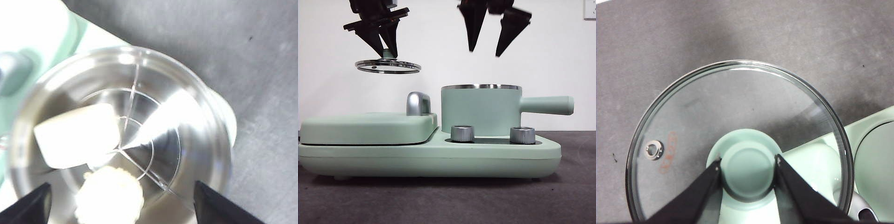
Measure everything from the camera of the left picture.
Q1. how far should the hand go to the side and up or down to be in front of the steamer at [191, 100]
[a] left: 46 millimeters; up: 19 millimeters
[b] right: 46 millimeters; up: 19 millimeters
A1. b

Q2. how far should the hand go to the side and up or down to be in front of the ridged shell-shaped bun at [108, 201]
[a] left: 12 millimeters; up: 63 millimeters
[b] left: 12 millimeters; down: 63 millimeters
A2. b

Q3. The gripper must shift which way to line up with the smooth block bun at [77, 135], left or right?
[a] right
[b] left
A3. b

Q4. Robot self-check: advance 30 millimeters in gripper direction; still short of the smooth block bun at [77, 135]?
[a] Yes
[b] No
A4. a

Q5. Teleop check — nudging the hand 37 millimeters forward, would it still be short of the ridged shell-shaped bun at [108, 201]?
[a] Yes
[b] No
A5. a

